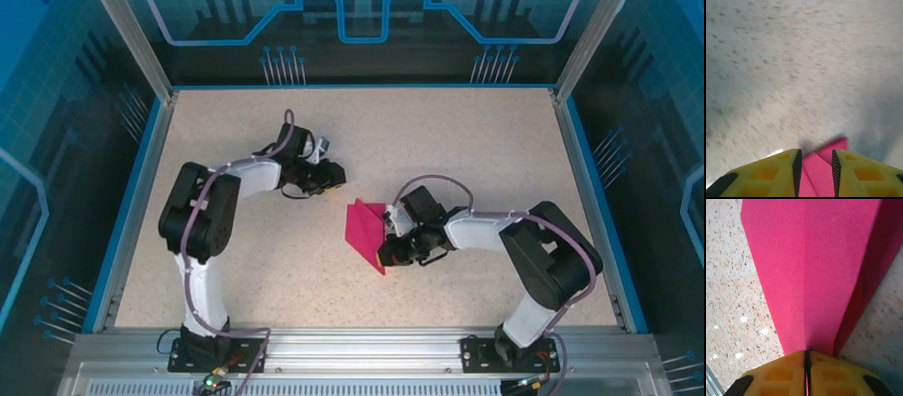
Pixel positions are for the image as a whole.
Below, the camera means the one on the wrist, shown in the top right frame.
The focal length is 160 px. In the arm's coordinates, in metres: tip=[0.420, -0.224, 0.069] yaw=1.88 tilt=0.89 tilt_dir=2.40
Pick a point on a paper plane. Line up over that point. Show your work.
Paper plane: pixel (836, 144)
Spot straight below the gripper: (769, 136)
Error right in the picture: about 0.087 m
Error up in the picture: about -0.029 m
Picture right, in the arm's axes = (cos(yaw), sin(yaw)) = (cos(1.88), sin(1.88)) = (-0.304, 0.953)
Picture up, in the arm's axes = (-sin(yaw), cos(yaw)) = (-0.953, -0.304)
Move = error right * picture right + error up * picture up = 0.087 * (-0.304, 0.953) + (-0.029) * (-0.953, -0.304) = (0.001, 0.092) m
Target = tip + move = (0.420, -0.224) + (0.001, 0.092) = (0.421, -0.132) m
Distance to move = sqrt(0.001^2 + 0.092^2) = 0.092 m
Lined up already (within 0.02 m)? 0.092 >= 0.02, so no
